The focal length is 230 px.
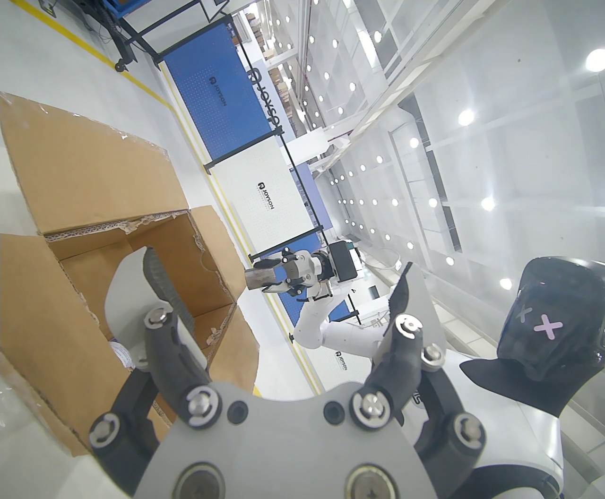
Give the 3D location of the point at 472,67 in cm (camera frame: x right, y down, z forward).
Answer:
(305.5, -311.1, 343.5)

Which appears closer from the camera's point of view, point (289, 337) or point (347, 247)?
point (347, 247)

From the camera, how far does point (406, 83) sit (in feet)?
13.849

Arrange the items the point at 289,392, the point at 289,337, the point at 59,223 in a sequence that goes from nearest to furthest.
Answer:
1. the point at 59,223
2. the point at 289,392
3. the point at 289,337

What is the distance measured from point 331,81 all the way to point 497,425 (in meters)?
7.916

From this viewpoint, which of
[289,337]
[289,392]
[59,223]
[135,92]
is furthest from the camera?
[289,337]

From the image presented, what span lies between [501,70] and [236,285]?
5.141 metres

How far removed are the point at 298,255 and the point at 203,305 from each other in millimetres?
253

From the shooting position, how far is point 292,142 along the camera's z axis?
578.1cm

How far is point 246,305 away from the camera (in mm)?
2658

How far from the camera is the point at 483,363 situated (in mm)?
412

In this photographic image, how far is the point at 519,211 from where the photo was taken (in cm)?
369.1

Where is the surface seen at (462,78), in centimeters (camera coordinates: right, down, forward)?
(302.7, -306.1, 365.6)

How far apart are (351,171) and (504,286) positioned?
4947 millimetres

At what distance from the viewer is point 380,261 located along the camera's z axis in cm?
728.6

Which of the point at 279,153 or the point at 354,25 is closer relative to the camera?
the point at 279,153

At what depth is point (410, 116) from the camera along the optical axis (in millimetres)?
4896

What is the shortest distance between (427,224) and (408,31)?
4.089 m

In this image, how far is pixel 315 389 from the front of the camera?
3861 mm

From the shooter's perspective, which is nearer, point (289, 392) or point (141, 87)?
point (141, 87)

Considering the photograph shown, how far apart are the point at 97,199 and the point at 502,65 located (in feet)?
17.308

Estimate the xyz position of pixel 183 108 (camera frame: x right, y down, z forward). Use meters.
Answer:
(-1.408, -1.939, 2.922)

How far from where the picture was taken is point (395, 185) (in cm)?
623.7
